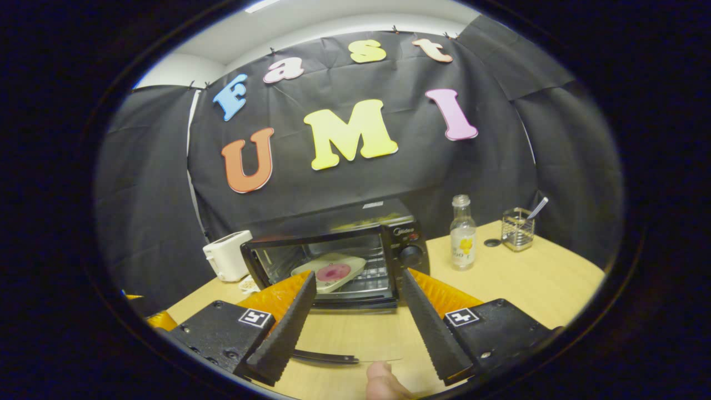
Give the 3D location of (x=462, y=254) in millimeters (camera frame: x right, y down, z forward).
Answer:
(253, 138, 356)

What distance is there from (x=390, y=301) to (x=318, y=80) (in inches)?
39.52

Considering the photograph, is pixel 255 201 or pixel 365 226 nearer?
pixel 365 226

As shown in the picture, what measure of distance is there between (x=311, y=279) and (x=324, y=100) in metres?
0.819

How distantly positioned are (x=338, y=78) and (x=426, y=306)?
3.140ft

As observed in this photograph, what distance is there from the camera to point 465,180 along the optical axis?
0.653 metres

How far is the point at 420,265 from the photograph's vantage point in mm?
275

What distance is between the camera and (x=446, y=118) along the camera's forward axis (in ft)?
2.041

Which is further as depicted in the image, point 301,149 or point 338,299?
point 301,149

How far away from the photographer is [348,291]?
1.102 ft

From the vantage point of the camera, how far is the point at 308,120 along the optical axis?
0.693 meters

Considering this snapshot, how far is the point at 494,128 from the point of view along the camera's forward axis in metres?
0.583

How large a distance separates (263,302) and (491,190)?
0.877 meters

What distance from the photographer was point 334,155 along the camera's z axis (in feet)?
2.322

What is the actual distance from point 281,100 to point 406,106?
58.6 cm

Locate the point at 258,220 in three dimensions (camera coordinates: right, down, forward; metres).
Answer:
(-0.440, 0.085, 0.712)

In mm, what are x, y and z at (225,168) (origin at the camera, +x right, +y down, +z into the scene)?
(-656, -202, 697)

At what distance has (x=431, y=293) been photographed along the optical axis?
3.88 inches

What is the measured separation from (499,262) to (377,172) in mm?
566

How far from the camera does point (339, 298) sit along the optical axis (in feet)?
1.046

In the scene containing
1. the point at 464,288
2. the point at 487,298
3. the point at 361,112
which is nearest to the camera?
the point at 487,298

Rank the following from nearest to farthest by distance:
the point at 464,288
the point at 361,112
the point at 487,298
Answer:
1. the point at 487,298
2. the point at 464,288
3. the point at 361,112
